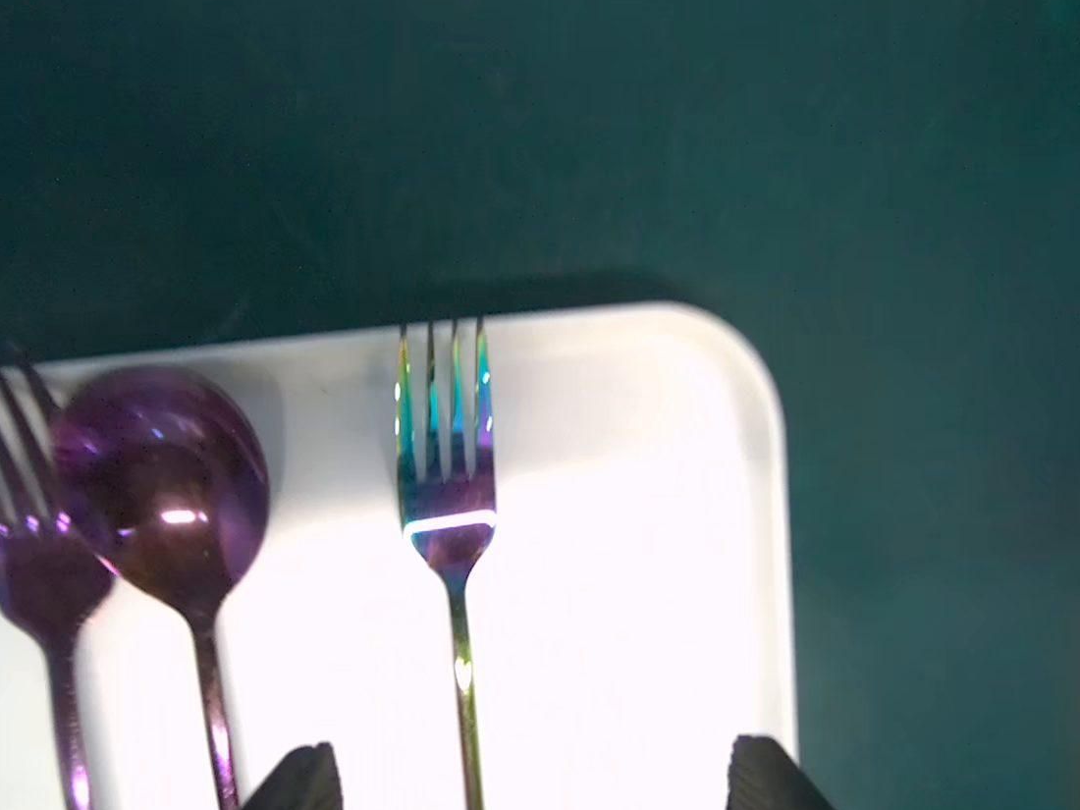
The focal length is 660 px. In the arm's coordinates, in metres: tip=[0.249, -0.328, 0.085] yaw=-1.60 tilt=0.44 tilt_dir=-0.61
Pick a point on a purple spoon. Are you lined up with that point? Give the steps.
Purple spoon: pixel (167, 481)
Spot straight below the gripper: (469, 531)
Offset right in the image ~ -0.064 m
Offset up in the image ~ 0.019 m
Image right, in the arm's axes = (cos(yaw), sin(yaw)) = (cos(-1.60), sin(-1.60)) = (-0.029, -1.000)
Image up, in the arm's axes = (-sin(yaw), cos(yaw)) = (1.000, -0.029)
Move = offset right * image right + offset up * image up = -0.064 * (-0.029, -1.000) + 0.019 * (1.000, -0.029) = (0.021, 0.063) m
New position = tip + move = (0.249, -0.328) + (0.021, 0.063) = (0.270, -0.265) m
Length of the move = sqrt(0.021**2 + 0.063**2) = 0.066 m
Lined up (within 0.02 m)? 0.066 >= 0.02, so no
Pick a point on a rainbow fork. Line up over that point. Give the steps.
Rainbow fork: pixel (446, 472)
Spot straight below the gripper: (469, 531)
Offset right in the image ~ -0.005 m
Offset up in the image ~ 0.014 m
Image right, in the arm's axes = (cos(yaw), sin(yaw)) = (cos(-1.60), sin(-1.60)) = (-0.029, -1.000)
Image up, in the arm's axes = (-sin(yaw), cos(yaw)) = (1.000, -0.029)
Move = offset right * image right + offset up * image up = -0.005 * (-0.029, -1.000) + 0.014 * (1.000, -0.029) = (0.014, 0.005) m
New position = tip + move = (0.249, -0.328) + (0.014, 0.005) = (0.263, -0.323) m
Length of the move = sqrt(0.014**2 + 0.005**2) = 0.015 m
Already lined up (within 0.02 m)? 0.015 < 0.02, so yes
